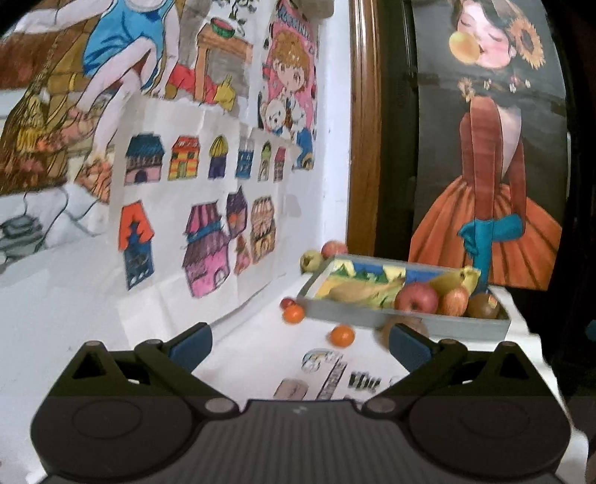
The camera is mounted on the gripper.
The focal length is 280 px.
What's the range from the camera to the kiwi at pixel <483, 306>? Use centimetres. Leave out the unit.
37.4
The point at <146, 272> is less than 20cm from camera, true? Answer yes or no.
no
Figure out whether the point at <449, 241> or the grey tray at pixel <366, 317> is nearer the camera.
grey tray at pixel <366, 317>
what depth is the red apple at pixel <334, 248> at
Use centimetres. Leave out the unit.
67.5
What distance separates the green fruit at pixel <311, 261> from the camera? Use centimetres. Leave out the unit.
61.7
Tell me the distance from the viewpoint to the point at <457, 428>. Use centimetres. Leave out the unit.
4.3
